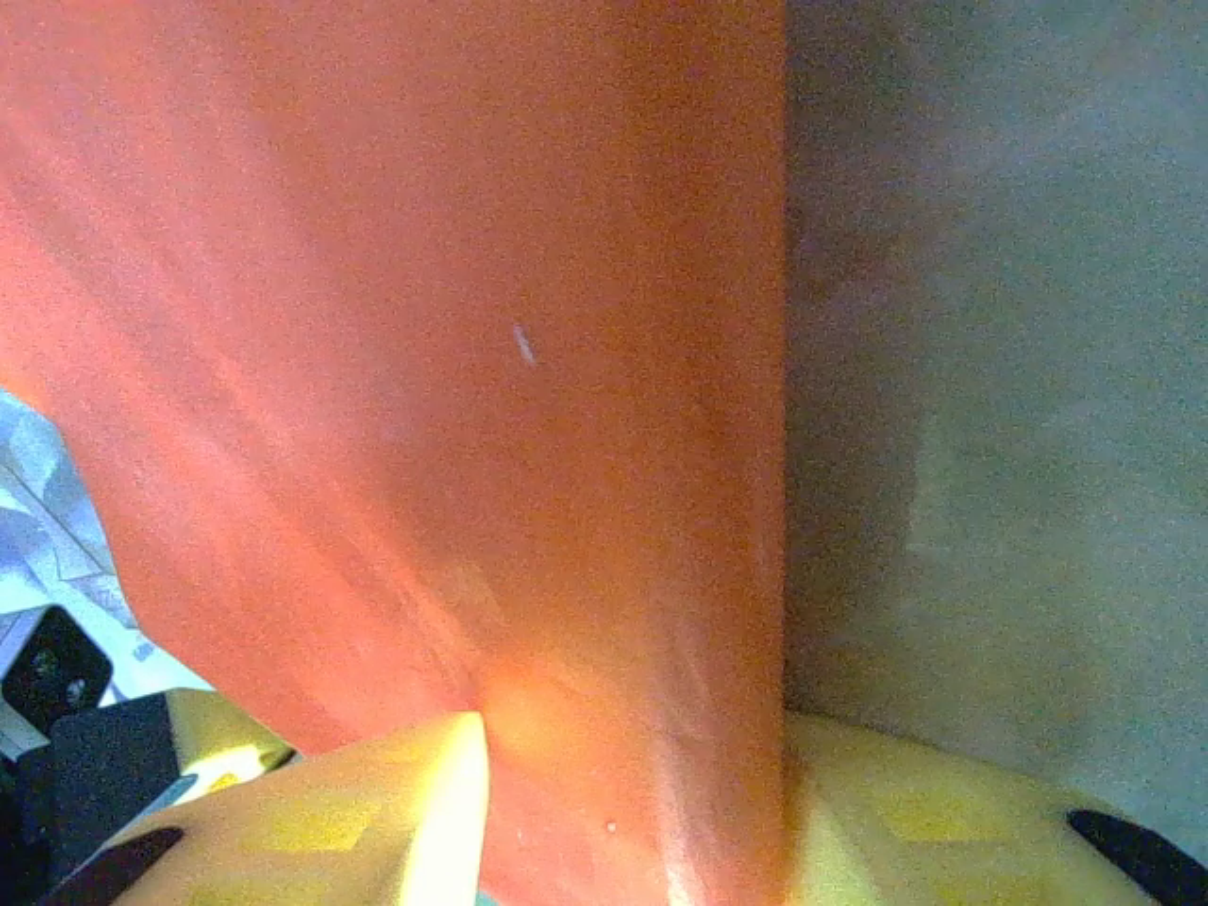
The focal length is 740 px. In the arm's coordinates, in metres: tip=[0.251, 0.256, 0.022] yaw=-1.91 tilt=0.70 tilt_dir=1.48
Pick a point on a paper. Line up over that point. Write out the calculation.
Paper: pixel (472, 285)
Spot straight below the gripper: (623, 742)
Gap right in the picture ≈ -0.016 m
Gap up in the picture ≈ 0.057 m
Picture right, in the arm's axes = (cos(yaw), sin(yaw)) = (cos(-1.91), sin(-1.91)) = (-0.333, -0.943)
Picture up, in the arm's axes = (-sin(yaw), cos(yaw)) = (0.943, -0.333)
Move = gap right × picture right + gap up × picture up = -0.016 × (-0.333, -0.943) + 0.057 × (0.943, -0.333) = (0.059, -0.004) m
Goal = tip + move = (0.251, 0.256) + (0.059, -0.004) = (0.310, 0.252) m
Distance to move = √(0.059² + (-0.004)²) = 0.059 m
Already lined up (within 0.02 m)? 0.059 ≥ 0.02, so no
